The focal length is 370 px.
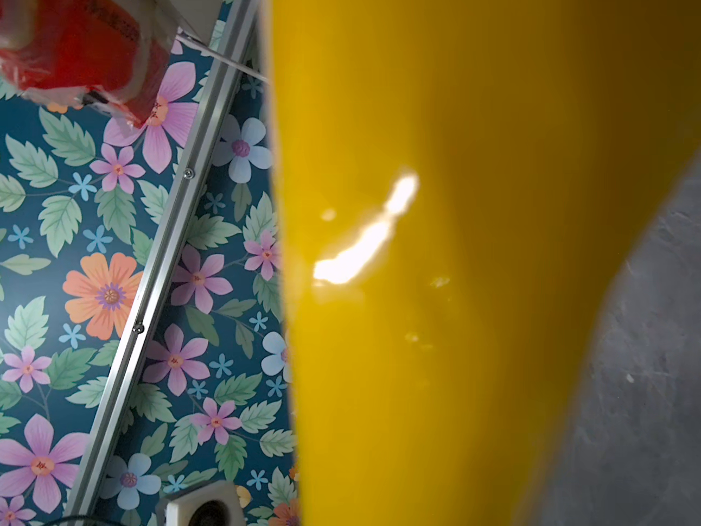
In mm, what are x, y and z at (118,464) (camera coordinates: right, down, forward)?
(-352, 289, 588)

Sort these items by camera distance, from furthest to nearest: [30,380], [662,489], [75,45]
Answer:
[30,380] → [662,489] → [75,45]

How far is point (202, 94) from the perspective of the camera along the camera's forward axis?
19.20 inches

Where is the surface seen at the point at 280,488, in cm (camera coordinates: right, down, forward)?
(-11.3, 35.5, 62.4)

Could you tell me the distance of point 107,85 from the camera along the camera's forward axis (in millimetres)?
184

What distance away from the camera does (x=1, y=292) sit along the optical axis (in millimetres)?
537

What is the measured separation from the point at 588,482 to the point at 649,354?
0.09m

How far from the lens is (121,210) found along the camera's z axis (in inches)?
21.09

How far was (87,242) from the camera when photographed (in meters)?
0.54

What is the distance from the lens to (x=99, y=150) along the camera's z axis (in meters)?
0.52

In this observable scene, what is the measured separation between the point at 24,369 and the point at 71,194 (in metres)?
0.24

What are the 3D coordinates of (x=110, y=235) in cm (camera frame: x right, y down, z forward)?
(-33.3, -3.7, 53.9)

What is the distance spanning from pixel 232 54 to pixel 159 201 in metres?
0.21

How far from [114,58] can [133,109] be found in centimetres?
4.6

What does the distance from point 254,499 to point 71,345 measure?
360 mm

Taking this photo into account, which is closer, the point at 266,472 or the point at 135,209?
the point at 135,209

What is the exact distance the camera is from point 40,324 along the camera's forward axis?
0.55m

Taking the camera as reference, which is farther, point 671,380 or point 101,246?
point 101,246

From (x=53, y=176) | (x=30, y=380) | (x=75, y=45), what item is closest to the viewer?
(x=75, y=45)

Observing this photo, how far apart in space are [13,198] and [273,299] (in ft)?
1.18

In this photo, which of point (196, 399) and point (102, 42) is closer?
point (102, 42)

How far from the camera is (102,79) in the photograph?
7.01 inches

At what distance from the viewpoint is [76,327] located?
55.3 centimetres
